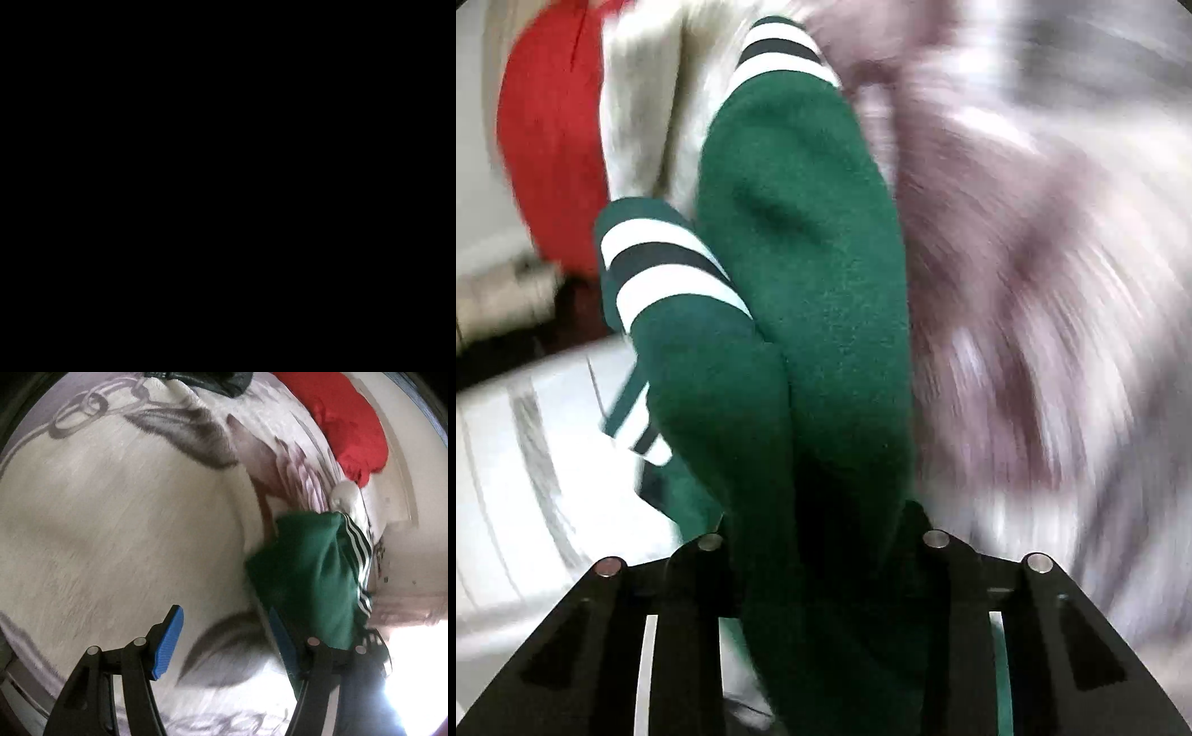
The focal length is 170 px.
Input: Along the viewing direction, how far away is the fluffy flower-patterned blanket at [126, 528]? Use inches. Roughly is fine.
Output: Approx. 6 in
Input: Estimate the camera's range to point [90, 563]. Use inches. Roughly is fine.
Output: Approx. 5 in
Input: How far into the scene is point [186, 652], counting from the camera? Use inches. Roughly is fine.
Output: Approx. 7 in
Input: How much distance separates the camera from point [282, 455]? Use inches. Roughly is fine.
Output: Approx. 12 in
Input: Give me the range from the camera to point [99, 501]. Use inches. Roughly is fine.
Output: Approx. 5 in
